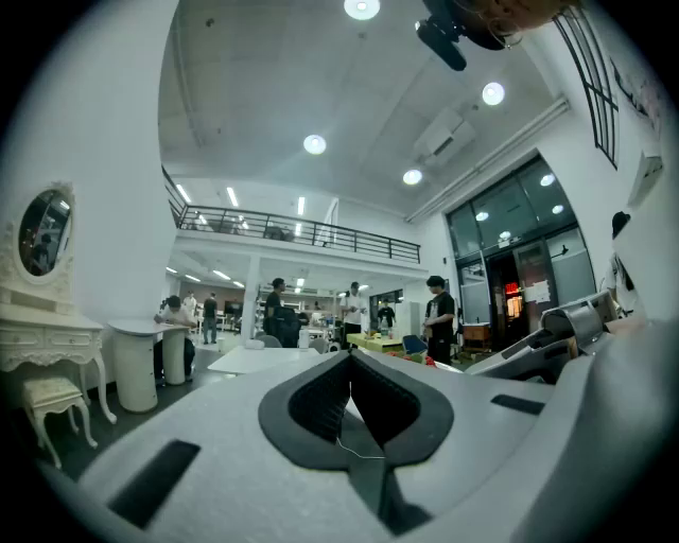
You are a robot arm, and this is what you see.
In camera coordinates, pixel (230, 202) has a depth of 5.87 m.
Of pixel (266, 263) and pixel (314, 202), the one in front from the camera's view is pixel (266, 263).
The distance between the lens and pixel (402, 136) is 3.60 m.
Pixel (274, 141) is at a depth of 3.63 m.
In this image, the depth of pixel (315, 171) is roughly 4.73 m.
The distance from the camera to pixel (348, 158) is 4.38 m.
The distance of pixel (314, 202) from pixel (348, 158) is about 2.38 m.
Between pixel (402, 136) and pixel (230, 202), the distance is 7.04 m.
